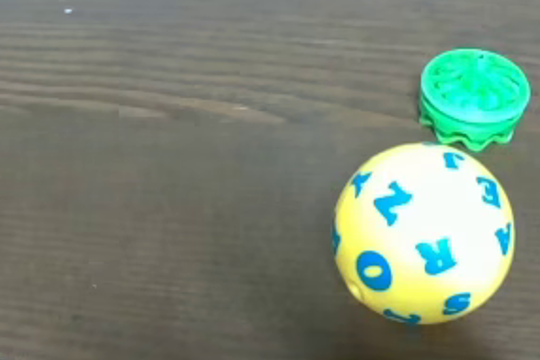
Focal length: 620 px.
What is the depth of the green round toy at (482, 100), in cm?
28.7
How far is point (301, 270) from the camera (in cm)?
25.6
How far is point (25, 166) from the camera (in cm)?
29.9
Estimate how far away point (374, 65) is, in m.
0.344
